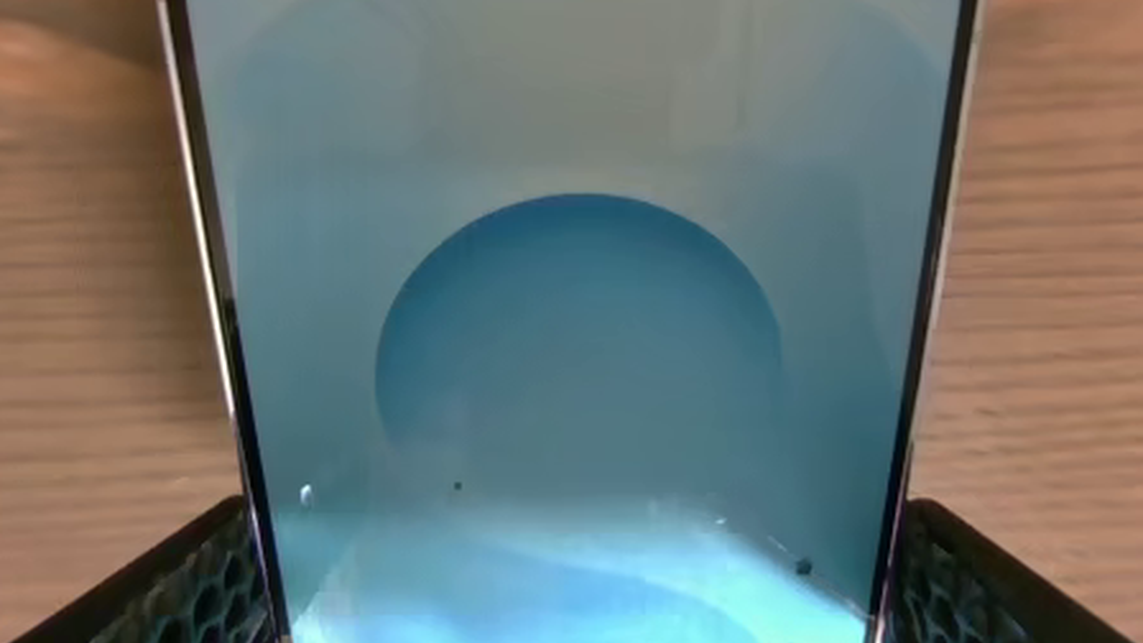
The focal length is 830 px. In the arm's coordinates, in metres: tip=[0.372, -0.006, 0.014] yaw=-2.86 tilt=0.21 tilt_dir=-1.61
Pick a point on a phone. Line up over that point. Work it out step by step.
Phone: pixel (572, 103)
Going straight down, the gripper lands at: (562, 552)
Offset right in the image ≈ 0.000 m
Offset up in the image ≈ 0.051 m
Image right, in the arm's axes = (cos(yaw), sin(yaw)) = (cos(-2.86), sin(-2.86)) = (-0.961, -0.278)
Image up, in the arm's axes = (-sin(yaw), cos(yaw)) = (0.278, -0.961)
Move = offset right · image right + offset up · image up = 0.000 · (-0.961, -0.278) + 0.051 · (0.278, -0.961) = (0.014, -0.049) m
Goal = tip + move = (0.372, -0.006) + (0.014, -0.049) = (0.386, -0.055) m
Length of the move = √(0.014² + (-0.049)²) = 0.051 m
Lined up to begin with (within 0.02 m)? 0.051 ≥ 0.02, so no
